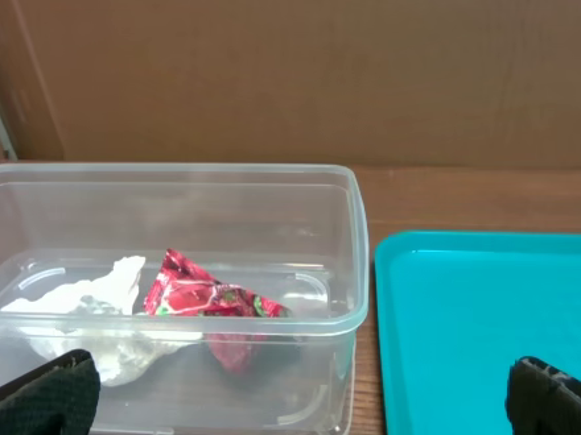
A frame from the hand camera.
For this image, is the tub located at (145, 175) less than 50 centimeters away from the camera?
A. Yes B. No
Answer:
A
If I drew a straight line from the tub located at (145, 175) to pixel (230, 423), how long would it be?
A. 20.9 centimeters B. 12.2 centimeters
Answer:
A
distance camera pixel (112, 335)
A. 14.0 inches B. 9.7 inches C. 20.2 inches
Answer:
B
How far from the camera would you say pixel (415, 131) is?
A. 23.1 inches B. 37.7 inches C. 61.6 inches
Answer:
A
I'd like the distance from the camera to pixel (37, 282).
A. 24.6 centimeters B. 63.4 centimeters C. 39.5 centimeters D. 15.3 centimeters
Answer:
C
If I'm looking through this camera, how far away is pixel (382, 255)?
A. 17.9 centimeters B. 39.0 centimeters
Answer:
B
